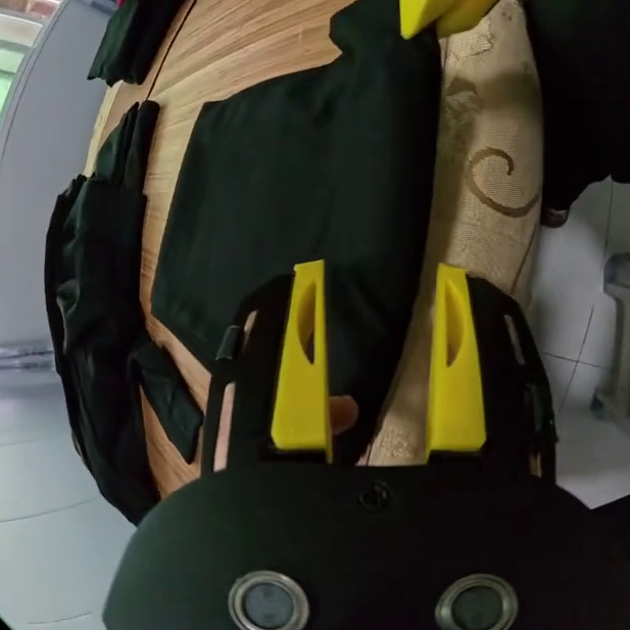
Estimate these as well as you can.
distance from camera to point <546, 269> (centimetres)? 55.1 centimetres, roughly.
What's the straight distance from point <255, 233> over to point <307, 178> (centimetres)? That's roughly 6.7 centimetres.
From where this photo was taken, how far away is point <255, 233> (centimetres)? It's 24.3 centimetres away.
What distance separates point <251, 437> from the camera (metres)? That's 0.070 metres.
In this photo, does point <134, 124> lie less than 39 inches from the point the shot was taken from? Yep
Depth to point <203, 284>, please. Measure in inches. 11.2 inches from the camera.
